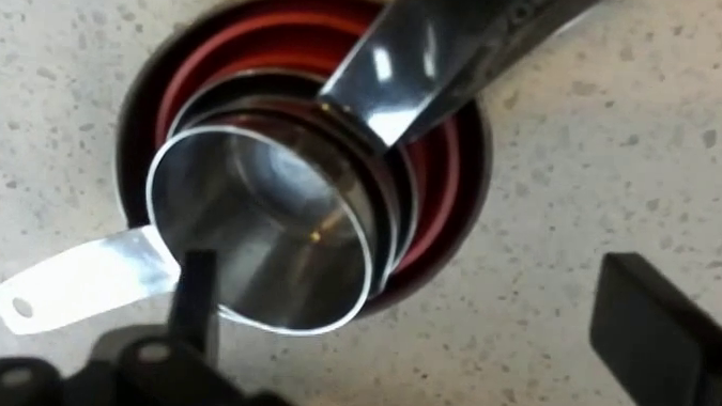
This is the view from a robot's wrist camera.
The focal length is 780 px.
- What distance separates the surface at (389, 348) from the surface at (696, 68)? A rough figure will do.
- roughly 0.12 meters
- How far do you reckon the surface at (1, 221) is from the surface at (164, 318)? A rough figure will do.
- About 0.06 meters apart.
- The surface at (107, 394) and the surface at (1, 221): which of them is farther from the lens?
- Looks like the surface at (1, 221).
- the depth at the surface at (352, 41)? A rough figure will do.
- 0.17 meters.
